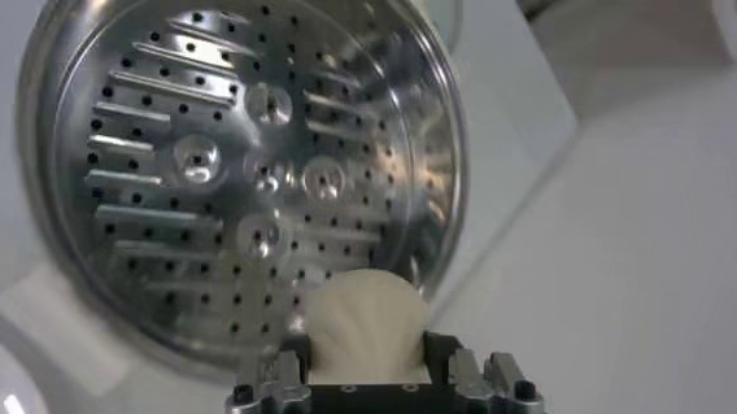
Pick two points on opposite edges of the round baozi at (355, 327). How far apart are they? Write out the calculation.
Real span ≈ 6.2 cm
Edges: (308, 327), (424, 327)
Span in pixels = 424 - 308 = 116 px
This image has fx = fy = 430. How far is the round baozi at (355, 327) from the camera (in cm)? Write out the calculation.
Distance = focal length × real span / span in pixels = 430 × 6.2 / 116 = 23.0 cm
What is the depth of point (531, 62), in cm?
68.8
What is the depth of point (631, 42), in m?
0.86
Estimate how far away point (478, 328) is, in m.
0.55
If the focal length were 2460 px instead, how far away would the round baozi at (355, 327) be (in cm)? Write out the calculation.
Distance = focal length × real span / span in pixels = 2460 × 6.2 / 116 = 131.5 cm
